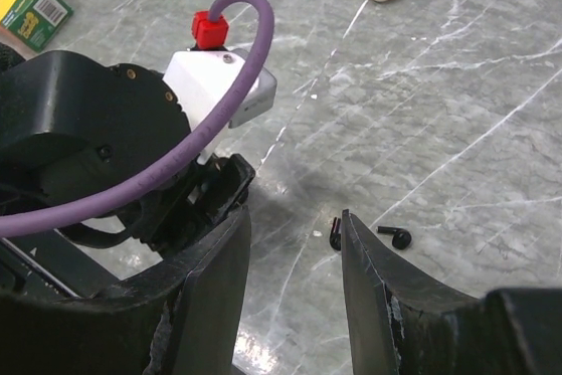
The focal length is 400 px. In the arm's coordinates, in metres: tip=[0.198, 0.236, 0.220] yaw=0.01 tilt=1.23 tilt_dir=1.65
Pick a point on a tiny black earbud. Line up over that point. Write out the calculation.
Tiny black earbud: pixel (402, 238)
Where the gripper would land: (351, 277)
Offset right in the image ~ 0.045 m
Offset up in the image ~ 0.032 m
Image right, in the arm's axes = (cos(yaw), sin(yaw)) = (cos(0.01), sin(0.01)) = (1.000, 0.010)
Image up, in the arm's axes = (-sin(yaw), cos(yaw)) = (-0.010, 1.000)
Move = offset right * image right + offset up * image up = 0.045 * (1.000, 0.010) + 0.032 * (-0.010, 1.000) = (0.045, 0.032) m
Target = tip + move = (0.198, 0.236) + (0.045, 0.032) = (0.243, 0.268) m
Length of the move = sqrt(0.045**2 + 0.032**2) = 0.055 m
Already lined up (within 0.02 m)? 0.055 >= 0.02, so no
